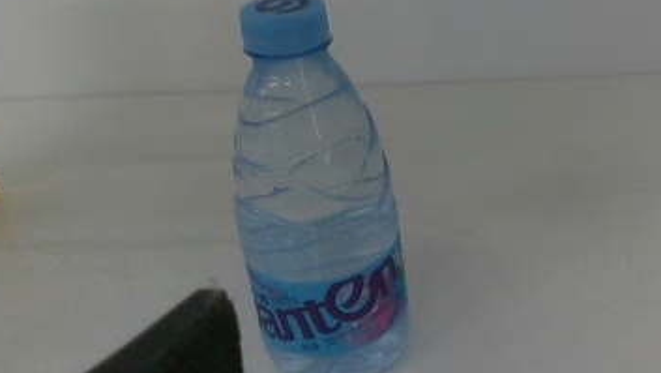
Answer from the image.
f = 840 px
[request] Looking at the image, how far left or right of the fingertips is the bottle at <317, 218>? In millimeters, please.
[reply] left: 58mm
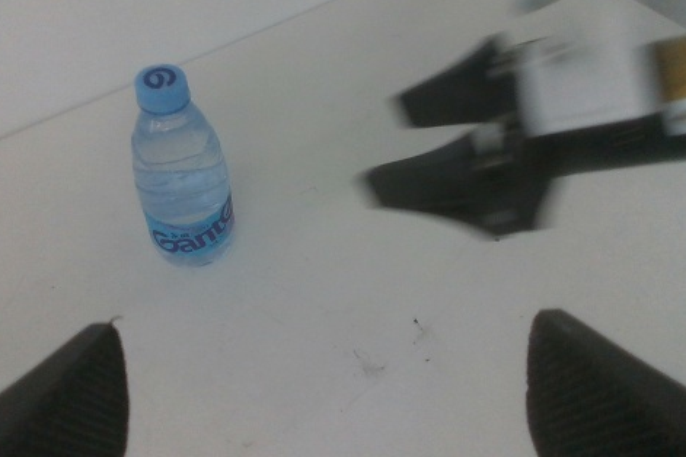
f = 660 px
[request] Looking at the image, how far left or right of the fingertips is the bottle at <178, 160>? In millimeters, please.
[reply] left: 86mm
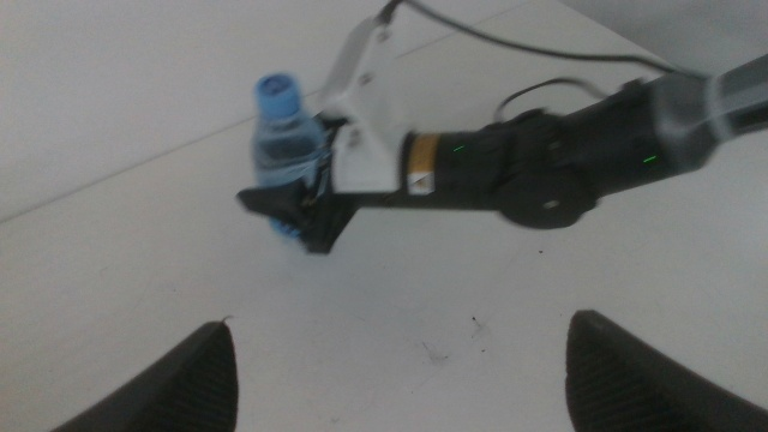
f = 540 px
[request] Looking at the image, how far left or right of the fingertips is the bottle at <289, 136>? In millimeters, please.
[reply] left: 72mm
